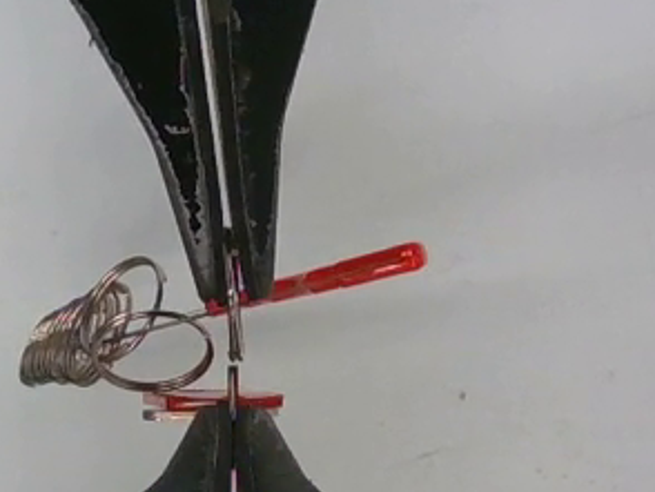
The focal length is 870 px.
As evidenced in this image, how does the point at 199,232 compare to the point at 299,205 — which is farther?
the point at 299,205

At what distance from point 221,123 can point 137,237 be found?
28.3cm

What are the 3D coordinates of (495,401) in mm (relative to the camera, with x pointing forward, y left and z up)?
(451, -85, -80)

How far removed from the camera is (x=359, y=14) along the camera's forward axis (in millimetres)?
460

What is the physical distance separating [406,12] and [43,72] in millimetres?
189

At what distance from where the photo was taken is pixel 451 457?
1.440 feet

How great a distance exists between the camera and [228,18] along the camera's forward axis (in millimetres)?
118

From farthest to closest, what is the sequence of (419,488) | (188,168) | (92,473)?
1. (419,488)
2. (92,473)
3. (188,168)

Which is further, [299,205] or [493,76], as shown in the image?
[493,76]

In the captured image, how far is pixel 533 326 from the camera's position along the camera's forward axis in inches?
18.30

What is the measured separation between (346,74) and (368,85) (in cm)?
1.3

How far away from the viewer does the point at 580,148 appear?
0.49 m

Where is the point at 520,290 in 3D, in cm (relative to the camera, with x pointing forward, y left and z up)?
(46.5, -9.9, -2.4)

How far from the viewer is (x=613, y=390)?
1.556ft

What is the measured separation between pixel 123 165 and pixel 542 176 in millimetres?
221

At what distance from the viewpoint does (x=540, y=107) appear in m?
0.49

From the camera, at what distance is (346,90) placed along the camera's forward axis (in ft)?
1.48

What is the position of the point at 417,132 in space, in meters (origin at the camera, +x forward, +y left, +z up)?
(0.461, -0.045, 0.057)

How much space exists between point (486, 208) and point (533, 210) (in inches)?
1.07

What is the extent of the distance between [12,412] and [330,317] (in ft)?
0.52

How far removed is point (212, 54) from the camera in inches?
4.99

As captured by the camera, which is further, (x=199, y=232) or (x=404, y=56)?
(x=404, y=56)

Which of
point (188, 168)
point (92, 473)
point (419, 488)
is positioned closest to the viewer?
point (188, 168)
